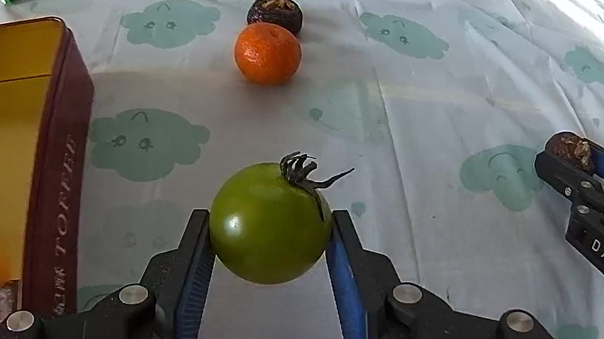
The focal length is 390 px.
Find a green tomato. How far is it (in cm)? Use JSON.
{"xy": [269, 231], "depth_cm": 9.7}
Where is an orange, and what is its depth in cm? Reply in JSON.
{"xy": [268, 54], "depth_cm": 20.5}
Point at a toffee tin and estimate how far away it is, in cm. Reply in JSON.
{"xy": [57, 148], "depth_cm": 15.3}
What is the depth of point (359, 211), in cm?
18.6
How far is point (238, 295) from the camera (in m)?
0.159
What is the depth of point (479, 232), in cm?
18.2
